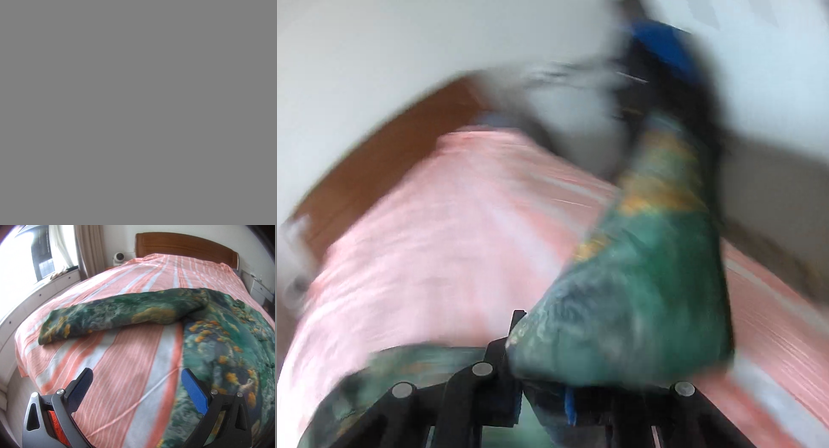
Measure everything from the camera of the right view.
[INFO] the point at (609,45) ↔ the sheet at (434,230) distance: 2.12 metres.
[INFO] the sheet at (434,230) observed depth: 0.87 metres.
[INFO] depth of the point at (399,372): 0.26 metres.
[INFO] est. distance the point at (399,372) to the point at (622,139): 1.81 metres.
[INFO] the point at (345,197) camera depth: 1.40 metres.
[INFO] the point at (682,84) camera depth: 1.27 metres.
